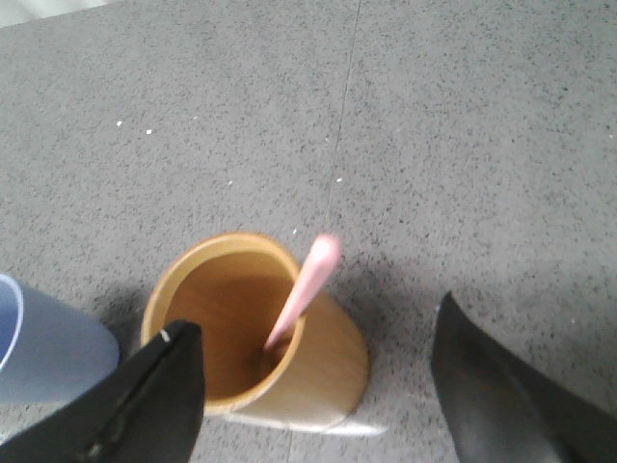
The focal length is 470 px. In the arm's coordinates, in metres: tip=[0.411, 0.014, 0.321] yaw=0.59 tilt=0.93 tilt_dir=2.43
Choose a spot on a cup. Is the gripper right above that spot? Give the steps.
Cup: at (229, 284)
Where the gripper would land: (435, 434)
Gap right in the image ≈ -0.089 m
Gap up in the image ≈ 0.070 m
Image right, in the arm's axes = (cos(yaw), sin(yaw)) = (cos(0.59), sin(0.59)) = (0.831, 0.556)
Image up, in the arm's axes = (-sin(yaw), cos(yaw)) = (-0.556, 0.831)
Move = gap right × image right + gap up × image up = -0.089 × (0.831, 0.556) + 0.070 × (-0.556, 0.831) = (-0.113, 0.009) m
Goal = tip + move = (0.411, 0.014) + (-0.113, 0.009) = (0.298, 0.023) m
Distance to move = √((-0.113)² + 0.009²) = 0.113 m
Lined up (within 0.02 m)? 0.113 ≥ 0.02, so no
